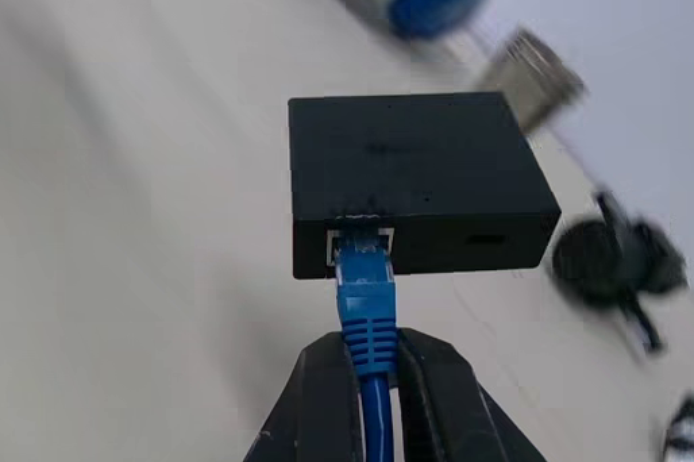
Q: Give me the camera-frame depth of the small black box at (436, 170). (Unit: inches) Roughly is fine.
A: ~5 inches
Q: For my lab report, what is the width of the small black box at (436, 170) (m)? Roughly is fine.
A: ~0.05 meters
